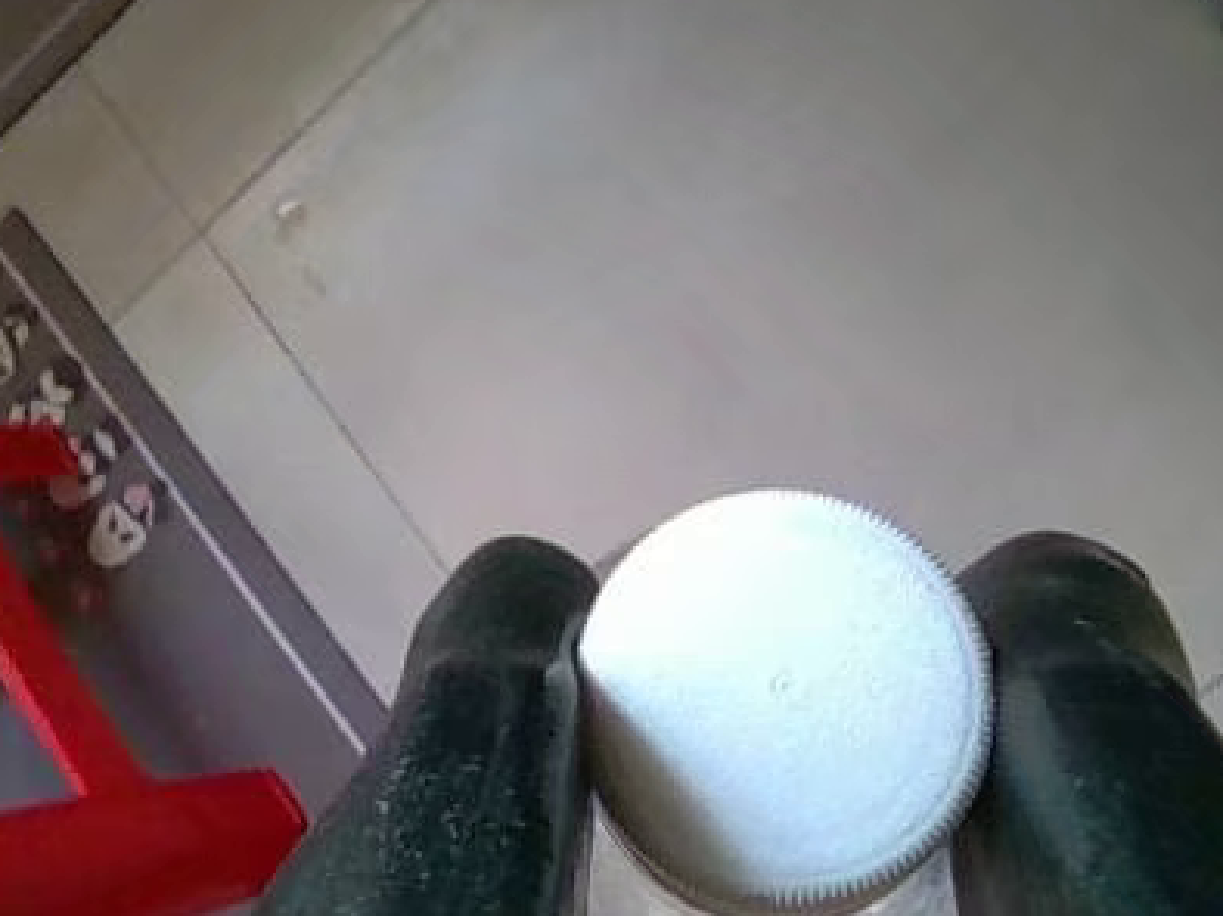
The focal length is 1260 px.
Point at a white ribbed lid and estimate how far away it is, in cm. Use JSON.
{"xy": [780, 656], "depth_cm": 8.1}
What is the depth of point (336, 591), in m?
0.762
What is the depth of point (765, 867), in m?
0.078
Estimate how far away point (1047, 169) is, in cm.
63.6
